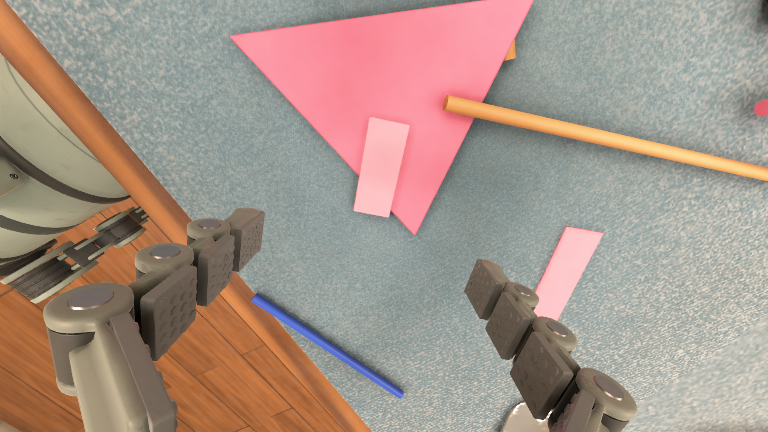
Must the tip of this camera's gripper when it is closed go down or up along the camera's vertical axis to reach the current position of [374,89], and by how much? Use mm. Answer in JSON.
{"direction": "up", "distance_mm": 136}

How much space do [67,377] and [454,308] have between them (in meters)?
0.35

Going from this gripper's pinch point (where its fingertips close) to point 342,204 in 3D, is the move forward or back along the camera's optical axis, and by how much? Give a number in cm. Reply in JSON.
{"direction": "forward", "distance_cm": 15.3}

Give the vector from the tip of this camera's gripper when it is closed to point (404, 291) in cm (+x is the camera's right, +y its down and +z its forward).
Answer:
(3.3, 7.5, 20.0)

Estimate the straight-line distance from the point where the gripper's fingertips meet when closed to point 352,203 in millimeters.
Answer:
160

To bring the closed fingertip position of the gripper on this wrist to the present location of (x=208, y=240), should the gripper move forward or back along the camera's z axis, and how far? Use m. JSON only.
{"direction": "back", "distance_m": 0.047}

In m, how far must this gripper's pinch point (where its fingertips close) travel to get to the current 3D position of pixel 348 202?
0.16

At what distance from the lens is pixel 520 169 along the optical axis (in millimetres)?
297

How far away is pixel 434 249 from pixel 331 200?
134 millimetres

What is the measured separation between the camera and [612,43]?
25.7 cm

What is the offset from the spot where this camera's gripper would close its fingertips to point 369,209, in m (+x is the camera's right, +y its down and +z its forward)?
(-0.009, -0.028, 0.149)

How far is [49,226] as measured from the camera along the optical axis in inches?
19.50

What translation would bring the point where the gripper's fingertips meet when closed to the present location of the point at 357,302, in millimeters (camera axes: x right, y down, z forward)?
(-27, 90, 202)

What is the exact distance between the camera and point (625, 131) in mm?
288

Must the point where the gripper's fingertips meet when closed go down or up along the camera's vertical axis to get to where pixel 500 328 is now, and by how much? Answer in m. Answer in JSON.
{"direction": "down", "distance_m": 0.028}

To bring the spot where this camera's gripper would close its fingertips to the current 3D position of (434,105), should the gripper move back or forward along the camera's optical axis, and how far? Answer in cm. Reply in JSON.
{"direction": "forward", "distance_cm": 10.7}

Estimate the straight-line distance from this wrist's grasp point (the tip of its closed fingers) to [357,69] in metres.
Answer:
0.18

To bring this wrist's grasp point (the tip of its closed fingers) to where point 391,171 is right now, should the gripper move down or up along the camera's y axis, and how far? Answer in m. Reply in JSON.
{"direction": "up", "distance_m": 0.066}

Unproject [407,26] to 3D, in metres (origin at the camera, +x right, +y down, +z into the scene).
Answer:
(0.020, -0.159, 0.230)

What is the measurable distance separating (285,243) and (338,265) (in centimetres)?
6.6
